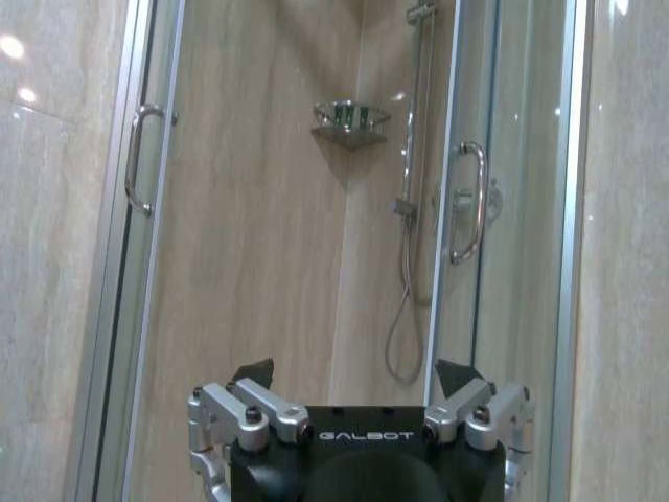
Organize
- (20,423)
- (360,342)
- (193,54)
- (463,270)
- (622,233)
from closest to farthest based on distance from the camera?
(463,270) → (622,233) → (20,423) → (193,54) → (360,342)

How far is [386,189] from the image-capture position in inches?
51.60

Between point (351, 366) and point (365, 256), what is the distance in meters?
0.33

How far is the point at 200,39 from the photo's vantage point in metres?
1.11

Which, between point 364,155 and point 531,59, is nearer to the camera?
point 531,59

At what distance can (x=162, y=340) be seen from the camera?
3.455ft

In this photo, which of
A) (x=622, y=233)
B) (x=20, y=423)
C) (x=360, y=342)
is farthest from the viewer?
(x=360, y=342)

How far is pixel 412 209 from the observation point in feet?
3.81

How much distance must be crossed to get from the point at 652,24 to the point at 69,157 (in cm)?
142.4

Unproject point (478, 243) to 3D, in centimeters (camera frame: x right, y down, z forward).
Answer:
(22.6, -1.4, 54.8)

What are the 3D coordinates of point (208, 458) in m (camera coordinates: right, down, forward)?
(-0.057, 0.068, 0.150)

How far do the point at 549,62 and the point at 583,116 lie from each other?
155 millimetres

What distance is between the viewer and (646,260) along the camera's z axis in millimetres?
702

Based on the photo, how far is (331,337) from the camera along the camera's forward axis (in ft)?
4.74

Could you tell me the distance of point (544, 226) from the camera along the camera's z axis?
2.798ft

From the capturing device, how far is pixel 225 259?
1.17 meters

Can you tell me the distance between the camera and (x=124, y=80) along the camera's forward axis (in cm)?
95.8

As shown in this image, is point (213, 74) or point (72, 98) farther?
point (213, 74)

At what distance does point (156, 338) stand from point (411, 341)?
807 millimetres

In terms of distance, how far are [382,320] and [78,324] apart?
3.035ft

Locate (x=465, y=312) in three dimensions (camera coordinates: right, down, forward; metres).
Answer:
(0.215, 0.072, 0.571)

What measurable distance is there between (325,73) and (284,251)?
0.59 m

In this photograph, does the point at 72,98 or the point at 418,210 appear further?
the point at 418,210
